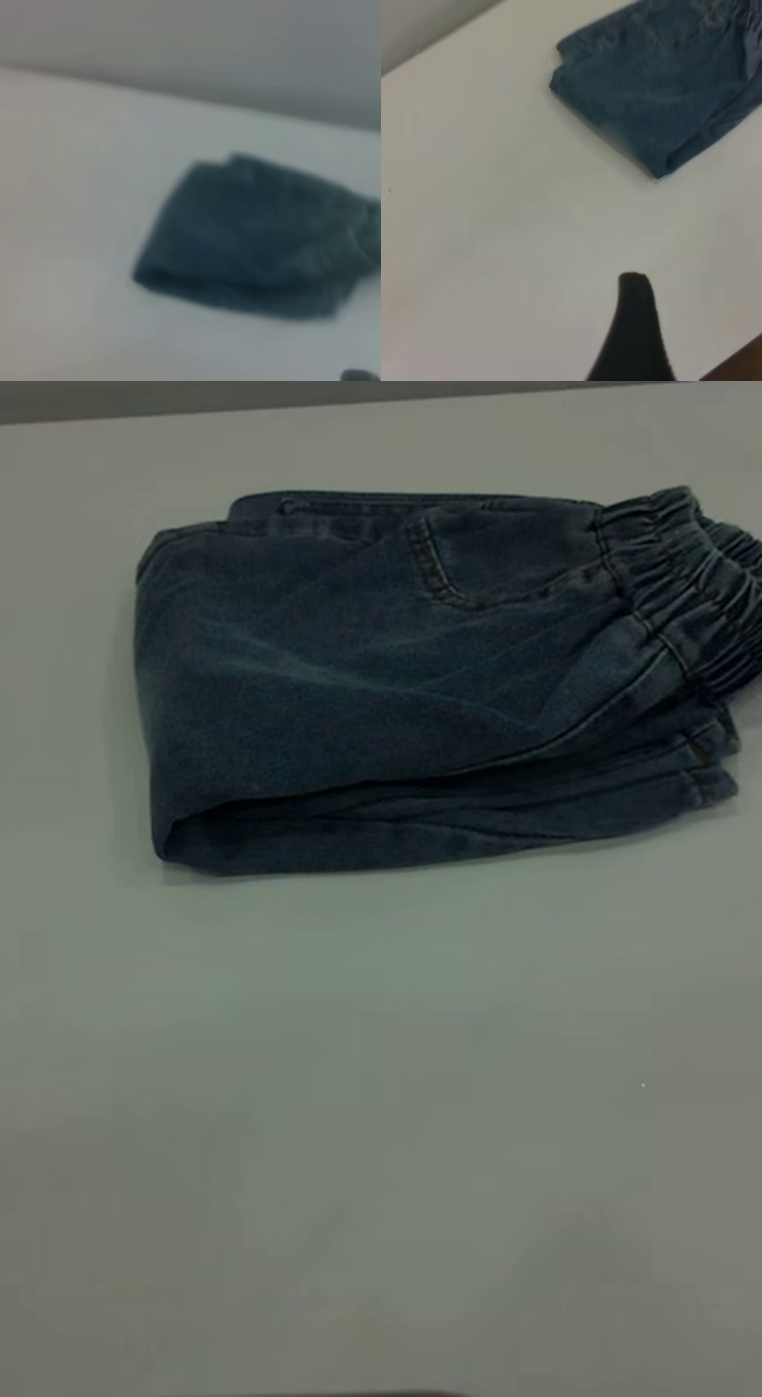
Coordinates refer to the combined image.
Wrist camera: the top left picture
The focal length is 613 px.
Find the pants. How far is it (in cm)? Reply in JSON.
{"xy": [257, 247], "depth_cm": 70.1}
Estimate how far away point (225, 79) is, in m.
0.947
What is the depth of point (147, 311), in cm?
68.3
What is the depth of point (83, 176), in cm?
86.4
